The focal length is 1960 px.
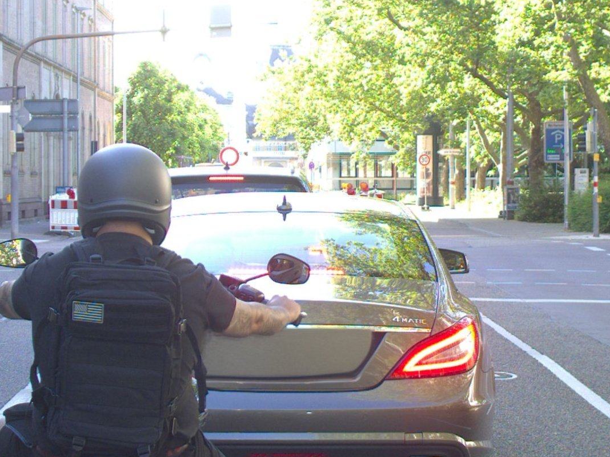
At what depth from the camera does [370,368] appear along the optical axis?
7972 millimetres

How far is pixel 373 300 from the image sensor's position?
801 centimetres

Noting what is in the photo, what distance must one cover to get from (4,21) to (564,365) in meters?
46.2

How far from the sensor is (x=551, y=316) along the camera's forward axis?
21907 millimetres

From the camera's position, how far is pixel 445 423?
7937 millimetres

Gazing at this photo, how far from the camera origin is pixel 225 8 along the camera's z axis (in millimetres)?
51727

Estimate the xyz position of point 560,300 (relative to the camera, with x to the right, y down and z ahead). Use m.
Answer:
(3.25, 0.91, 24.87)

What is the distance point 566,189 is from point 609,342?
174ft

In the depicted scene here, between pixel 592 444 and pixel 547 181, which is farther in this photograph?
pixel 547 181

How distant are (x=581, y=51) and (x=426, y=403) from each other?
4904cm

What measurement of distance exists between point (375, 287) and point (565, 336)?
11.3 metres

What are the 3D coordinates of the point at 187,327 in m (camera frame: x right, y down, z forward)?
(-0.30, 0.25, 4.98)

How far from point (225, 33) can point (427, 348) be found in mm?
44067

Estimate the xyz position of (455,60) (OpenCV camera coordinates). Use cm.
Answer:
(556, -620, 7229)

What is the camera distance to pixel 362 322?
8016 millimetres

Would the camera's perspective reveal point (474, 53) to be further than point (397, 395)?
Yes

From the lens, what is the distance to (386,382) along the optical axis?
315 inches

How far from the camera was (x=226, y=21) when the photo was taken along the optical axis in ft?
170

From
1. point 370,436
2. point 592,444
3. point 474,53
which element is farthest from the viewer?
point 474,53

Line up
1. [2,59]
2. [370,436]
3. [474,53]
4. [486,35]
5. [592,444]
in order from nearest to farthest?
[370,436] → [592,444] → [2,59] → [486,35] → [474,53]

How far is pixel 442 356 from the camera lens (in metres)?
8.06

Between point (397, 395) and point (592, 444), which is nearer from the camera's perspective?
point (397, 395)

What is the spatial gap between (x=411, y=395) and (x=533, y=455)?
10.2ft
